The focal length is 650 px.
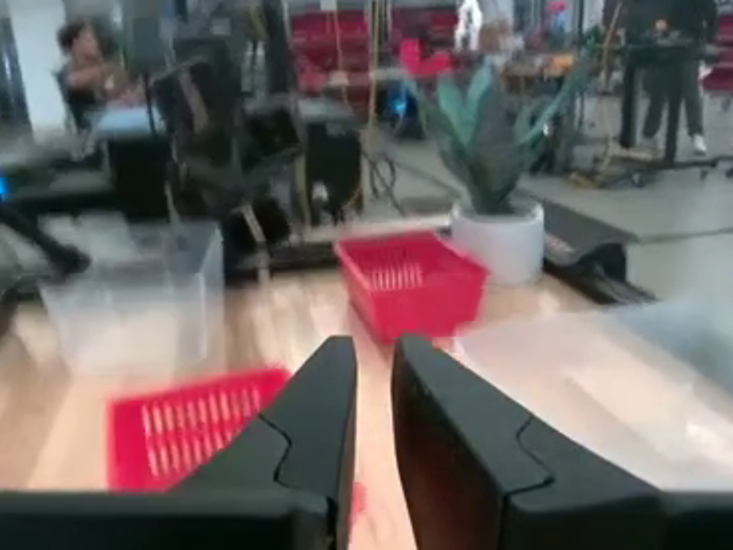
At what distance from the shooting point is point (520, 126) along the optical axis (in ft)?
2.20

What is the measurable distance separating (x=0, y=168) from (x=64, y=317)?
0.73m

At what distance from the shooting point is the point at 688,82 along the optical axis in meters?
4.65

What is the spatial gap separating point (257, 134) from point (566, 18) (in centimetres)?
469.5

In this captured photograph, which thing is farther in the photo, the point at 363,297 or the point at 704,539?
the point at 363,297

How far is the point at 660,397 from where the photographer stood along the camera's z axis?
0.48m

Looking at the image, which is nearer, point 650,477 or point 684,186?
point 650,477

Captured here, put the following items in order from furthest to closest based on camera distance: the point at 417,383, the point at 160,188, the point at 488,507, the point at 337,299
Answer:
the point at 160,188 > the point at 337,299 > the point at 417,383 > the point at 488,507

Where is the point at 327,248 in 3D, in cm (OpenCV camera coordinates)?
(-5.2, -3.5, 83.3)

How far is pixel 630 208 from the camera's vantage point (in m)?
4.21

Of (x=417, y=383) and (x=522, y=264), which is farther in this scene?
(x=522, y=264)

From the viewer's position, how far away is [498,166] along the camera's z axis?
684 mm

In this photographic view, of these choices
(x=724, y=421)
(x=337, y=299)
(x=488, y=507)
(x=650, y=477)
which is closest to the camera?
(x=488, y=507)

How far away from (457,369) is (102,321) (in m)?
0.52

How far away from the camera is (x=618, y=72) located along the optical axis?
15.558 feet

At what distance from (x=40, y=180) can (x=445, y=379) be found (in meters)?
1.20

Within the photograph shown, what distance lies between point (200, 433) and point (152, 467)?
35 millimetres

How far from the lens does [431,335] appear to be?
0.59 m

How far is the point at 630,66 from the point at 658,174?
0.81 metres

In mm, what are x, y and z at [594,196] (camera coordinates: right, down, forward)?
(1537, -540, 4538)

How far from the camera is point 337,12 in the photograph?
493.5cm

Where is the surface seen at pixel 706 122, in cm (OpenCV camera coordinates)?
(239.0, -108.5, 475.6)

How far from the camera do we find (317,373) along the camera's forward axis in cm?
8.8
